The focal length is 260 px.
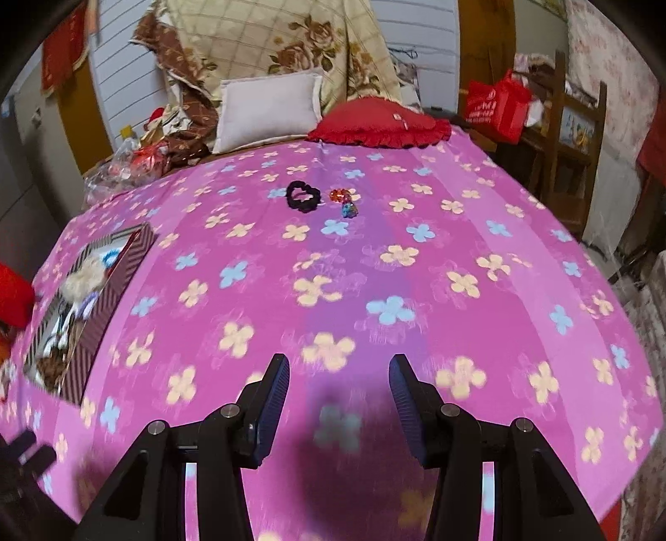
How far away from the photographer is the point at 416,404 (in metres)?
0.084

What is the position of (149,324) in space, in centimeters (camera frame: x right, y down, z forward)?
(-22.7, 6.1, 25.5)

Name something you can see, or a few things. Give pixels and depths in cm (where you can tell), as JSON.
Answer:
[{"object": "wooden rack", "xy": [575, 157]}, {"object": "black scrunchie", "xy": [303, 197], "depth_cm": 41.8}]

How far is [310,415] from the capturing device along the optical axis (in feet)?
0.581

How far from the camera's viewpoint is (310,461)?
0.150m

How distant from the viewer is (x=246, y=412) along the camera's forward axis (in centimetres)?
7.0

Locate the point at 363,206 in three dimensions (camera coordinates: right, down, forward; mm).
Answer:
(46, -98, 383)

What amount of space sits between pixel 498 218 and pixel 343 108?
0.590 m

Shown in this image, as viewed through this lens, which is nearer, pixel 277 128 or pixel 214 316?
pixel 214 316

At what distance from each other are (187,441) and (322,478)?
5.24 inches

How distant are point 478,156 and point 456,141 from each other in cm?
8.1

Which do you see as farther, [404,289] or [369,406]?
[404,289]

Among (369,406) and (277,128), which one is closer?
(369,406)

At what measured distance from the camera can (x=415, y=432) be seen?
0.077 meters

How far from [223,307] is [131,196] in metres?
0.723

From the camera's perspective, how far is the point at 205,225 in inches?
15.55

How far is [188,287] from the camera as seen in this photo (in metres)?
0.292

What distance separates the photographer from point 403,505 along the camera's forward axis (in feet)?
0.388
